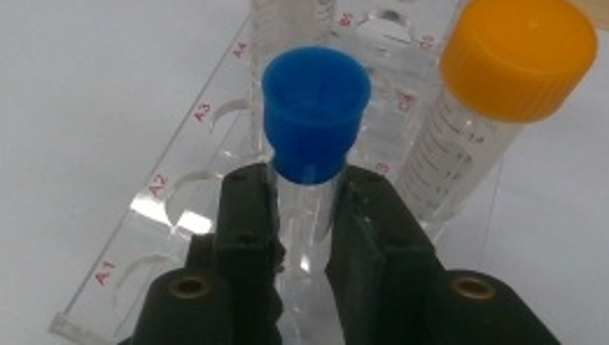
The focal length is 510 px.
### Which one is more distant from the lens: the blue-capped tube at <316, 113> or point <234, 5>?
Point <234, 5> sits farther back.

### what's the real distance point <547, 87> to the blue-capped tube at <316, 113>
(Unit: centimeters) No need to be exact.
Just about 4 cm.

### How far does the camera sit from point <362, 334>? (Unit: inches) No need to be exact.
I'd say 3 in.

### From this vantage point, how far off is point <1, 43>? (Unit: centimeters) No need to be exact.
Around 23 cm.

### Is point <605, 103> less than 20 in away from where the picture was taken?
yes

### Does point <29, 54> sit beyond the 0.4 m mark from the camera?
no

